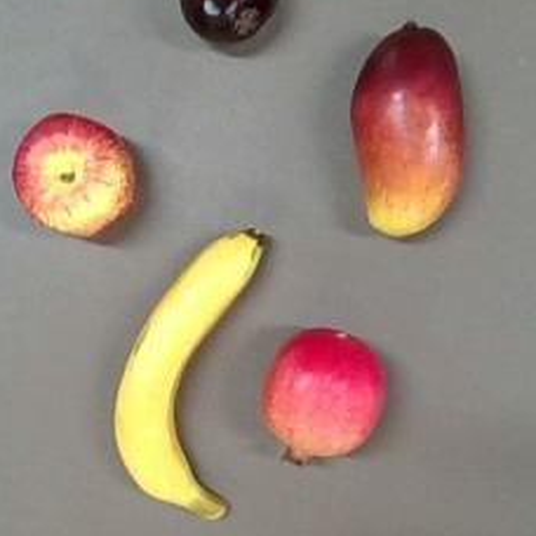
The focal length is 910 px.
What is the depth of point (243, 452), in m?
0.620
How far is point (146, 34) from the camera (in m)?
0.587
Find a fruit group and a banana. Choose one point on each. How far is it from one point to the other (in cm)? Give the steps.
Fruit group: at (407, 95), depth ≈ 52.4 cm
Banana: at (151, 450), depth ≈ 59.1 cm
Difference in the image plane ≈ 25.9 cm
Depth difference = 59.1 − 52.4 = 6.7 cm
Distance = √(difference in the image plane² + depth difference²) = √(25.9² + 6.7²) = 26.8 cm
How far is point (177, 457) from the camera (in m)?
0.600
